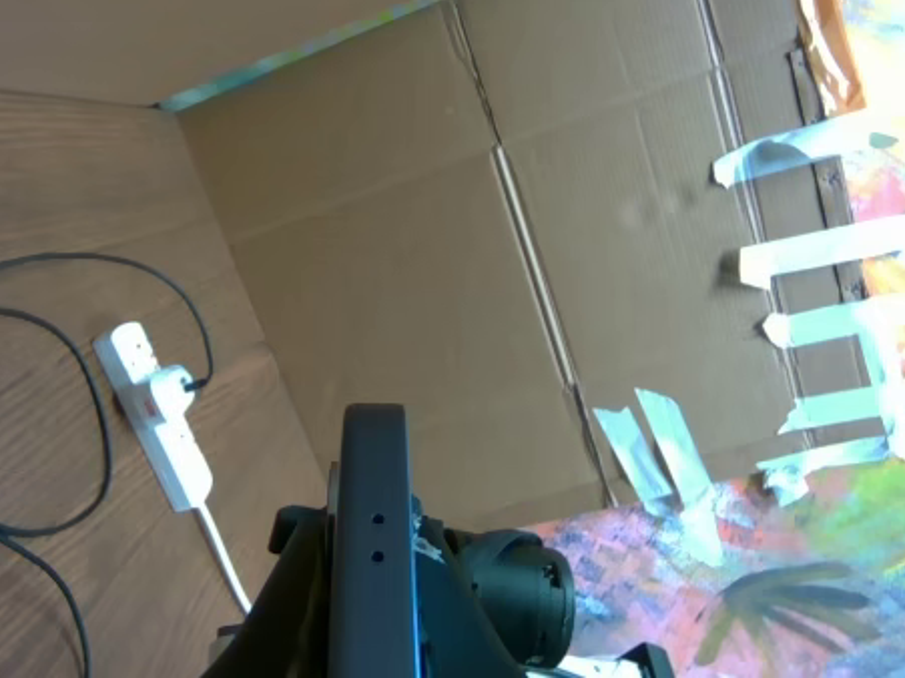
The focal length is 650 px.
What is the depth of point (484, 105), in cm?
91.5
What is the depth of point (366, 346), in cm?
102.7
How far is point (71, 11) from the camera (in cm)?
52.3
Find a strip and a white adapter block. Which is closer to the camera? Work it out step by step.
Strip: at (901, 233), depth ≈ 88.1 cm
White adapter block: at (157, 400), depth ≈ 64.5 cm
Compare the depths: 64.5 < 88.1
Answer: white adapter block
